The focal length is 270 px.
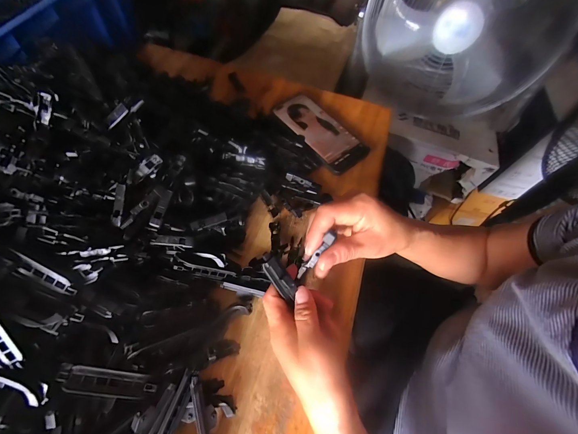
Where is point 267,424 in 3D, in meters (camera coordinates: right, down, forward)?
(-0.020, 0.197, 0.252)

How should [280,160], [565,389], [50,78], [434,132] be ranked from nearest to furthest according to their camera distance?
[565,389] < [50,78] < [280,160] < [434,132]

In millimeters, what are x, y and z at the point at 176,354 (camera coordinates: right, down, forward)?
(-109, 134, 257)

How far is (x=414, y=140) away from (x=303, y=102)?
45.4cm

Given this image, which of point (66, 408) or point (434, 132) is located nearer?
point (66, 408)

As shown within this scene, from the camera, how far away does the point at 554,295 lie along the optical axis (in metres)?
0.194

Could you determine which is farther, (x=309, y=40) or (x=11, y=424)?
(x=309, y=40)

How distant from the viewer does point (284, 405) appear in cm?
26.0

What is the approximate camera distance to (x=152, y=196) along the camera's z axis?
254mm

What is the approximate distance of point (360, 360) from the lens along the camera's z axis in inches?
15.40

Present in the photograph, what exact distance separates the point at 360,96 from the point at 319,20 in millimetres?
434

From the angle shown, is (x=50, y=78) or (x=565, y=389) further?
(x=50, y=78)

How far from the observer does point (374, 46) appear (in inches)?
28.23

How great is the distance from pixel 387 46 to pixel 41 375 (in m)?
0.877

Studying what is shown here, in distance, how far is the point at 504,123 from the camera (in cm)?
74.2

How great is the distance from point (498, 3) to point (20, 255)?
0.887 metres

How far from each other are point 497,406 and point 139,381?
0.285 meters

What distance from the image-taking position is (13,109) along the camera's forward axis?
0.238 metres

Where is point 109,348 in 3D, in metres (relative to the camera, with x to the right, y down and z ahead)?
(-0.163, 0.120, 0.241)

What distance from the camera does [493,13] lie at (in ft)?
1.933

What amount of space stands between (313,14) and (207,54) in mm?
451

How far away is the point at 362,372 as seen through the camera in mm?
381

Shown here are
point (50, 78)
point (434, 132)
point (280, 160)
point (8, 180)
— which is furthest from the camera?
point (434, 132)
